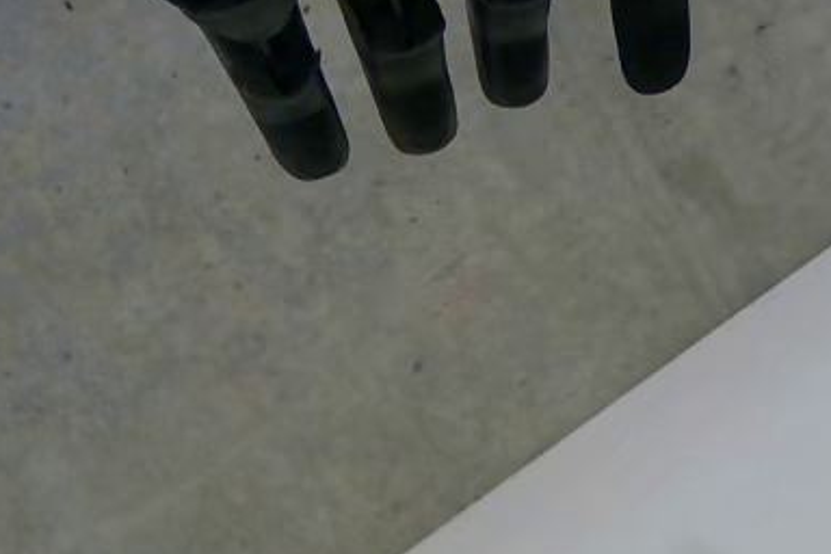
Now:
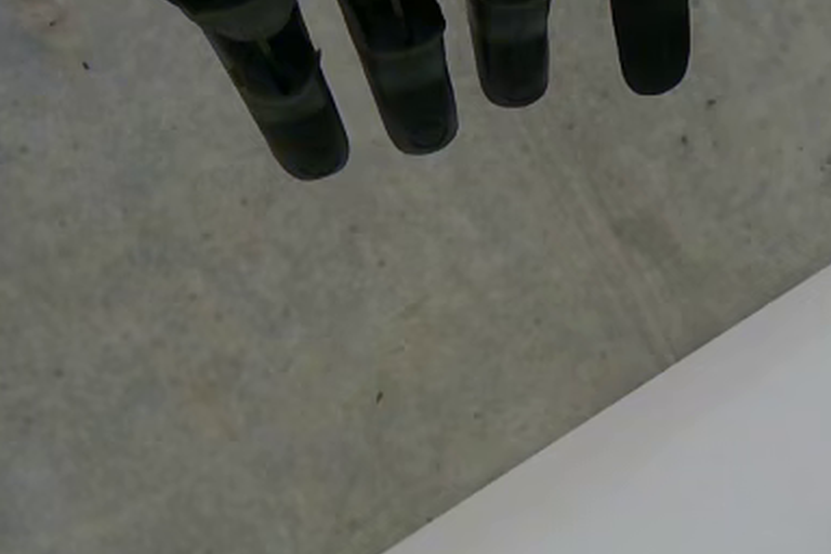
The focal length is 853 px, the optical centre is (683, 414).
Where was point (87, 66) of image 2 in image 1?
[70, 5]
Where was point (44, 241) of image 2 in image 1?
[39, 209]
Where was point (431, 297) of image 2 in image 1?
[468, 255]
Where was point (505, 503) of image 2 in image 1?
[561, 477]
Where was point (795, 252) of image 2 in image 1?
out of view
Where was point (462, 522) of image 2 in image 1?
[515, 500]
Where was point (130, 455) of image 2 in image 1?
[153, 442]
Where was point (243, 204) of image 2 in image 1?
[257, 159]
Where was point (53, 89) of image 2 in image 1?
[34, 34]
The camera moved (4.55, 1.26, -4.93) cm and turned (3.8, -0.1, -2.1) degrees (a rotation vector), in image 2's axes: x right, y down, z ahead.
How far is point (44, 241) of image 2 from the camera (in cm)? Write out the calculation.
Match in image 1: (39, 209)
Lens distortion: too large to triangulate
Depth by eye ≈ 54.0 cm
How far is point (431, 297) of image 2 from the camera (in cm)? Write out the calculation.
Match in image 1: (468, 255)
Lens distortion: small
Without the rotation = (468, 255) rotated by (-3.8, 0.1, 2.1) degrees = (477, 305)
Parallax in x = 477 - 431 = 46 px
Pixels from centre = 477 - 683 = -206 px
Depth = (focal length · move right - pixels from centre · move ahead) / parallax = (853 · 4.55 - (-206) · (-4.93)) / 46 = (3881.15 - 1015.58) / 46 = 2865.57 / 46 = 62.3 cm
